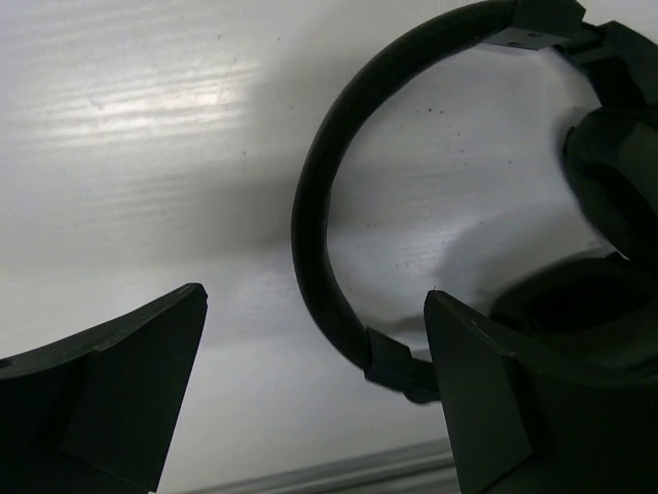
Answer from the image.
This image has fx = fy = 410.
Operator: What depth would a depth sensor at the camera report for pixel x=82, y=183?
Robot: about 17.4 cm
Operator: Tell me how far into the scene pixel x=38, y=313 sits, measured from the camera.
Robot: about 19.0 cm
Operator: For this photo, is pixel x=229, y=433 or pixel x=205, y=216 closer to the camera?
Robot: pixel x=205, y=216
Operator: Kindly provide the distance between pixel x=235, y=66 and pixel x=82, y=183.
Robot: about 8.3 cm
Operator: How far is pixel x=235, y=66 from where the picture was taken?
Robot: about 16.6 cm
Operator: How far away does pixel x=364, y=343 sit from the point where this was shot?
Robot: about 18.1 cm
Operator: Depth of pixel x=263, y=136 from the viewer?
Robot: about 17.6 cm
